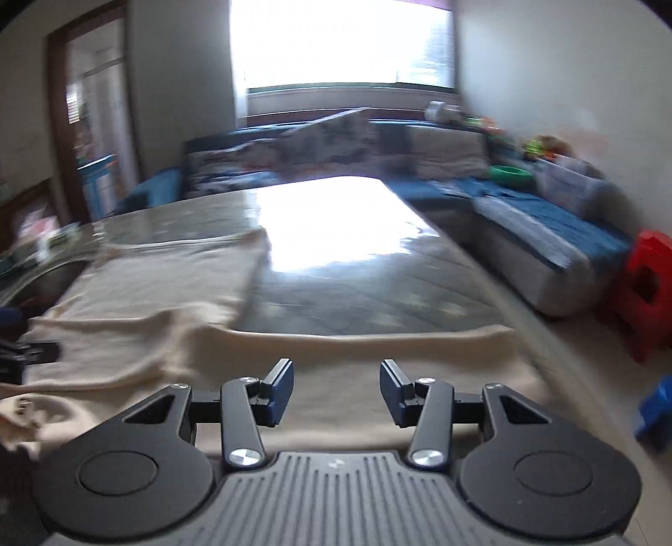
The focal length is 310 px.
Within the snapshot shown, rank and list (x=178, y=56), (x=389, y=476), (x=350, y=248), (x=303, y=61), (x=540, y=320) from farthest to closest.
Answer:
(x=303, y=61) → (x=178, y=56) → (x=540, y=320) → (x=350, y=248) → (x=389, y=476)

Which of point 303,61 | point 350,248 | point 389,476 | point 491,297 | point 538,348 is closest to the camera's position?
point 389,476

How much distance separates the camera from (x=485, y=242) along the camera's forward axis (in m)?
1.552

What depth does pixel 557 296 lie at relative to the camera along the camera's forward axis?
3.615 ft

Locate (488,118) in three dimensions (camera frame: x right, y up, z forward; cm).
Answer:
(132.9, 151.2, 218.9)

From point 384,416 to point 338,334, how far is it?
0.274ft

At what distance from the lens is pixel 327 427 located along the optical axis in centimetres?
16.4

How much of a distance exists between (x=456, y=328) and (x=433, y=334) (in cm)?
2.1

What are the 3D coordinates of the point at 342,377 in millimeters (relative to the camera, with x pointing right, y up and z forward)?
(4, -57, 201)

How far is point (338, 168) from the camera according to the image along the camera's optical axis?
1.827 meters

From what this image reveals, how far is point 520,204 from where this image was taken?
1413 mm

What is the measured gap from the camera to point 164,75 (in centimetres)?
148.9

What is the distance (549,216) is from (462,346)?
4.951 feet

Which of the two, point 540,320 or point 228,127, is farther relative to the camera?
point 228,127

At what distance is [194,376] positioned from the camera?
19.7 cm

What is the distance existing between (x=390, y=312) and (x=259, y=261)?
0.168m

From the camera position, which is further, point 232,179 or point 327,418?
point 232,179

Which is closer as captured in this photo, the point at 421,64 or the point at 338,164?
the point at 338,164

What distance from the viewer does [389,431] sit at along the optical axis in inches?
6.28

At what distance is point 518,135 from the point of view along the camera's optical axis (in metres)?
1.902

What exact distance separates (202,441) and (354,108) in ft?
9.301

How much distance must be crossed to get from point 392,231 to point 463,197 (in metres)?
1.379

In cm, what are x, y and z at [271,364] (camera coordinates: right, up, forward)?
(-4.6, -5.2, 21.2)
